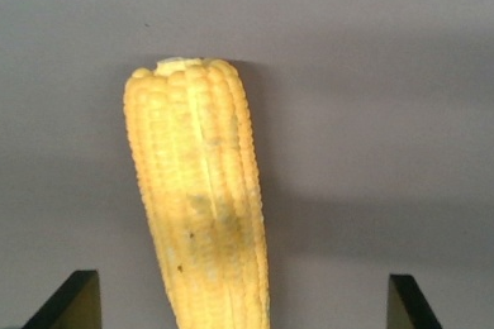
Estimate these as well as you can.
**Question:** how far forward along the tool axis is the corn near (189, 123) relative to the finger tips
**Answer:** 3.0 cm.

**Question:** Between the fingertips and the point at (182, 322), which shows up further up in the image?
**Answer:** The fingertips are further up in the image.

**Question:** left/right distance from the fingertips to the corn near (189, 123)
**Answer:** Around 2.4 cm to the left.

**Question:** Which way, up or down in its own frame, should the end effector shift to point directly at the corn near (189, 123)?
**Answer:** Move up.

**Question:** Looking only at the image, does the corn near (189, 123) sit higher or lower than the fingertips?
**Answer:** The corn near (189, 123) is higher in the image.

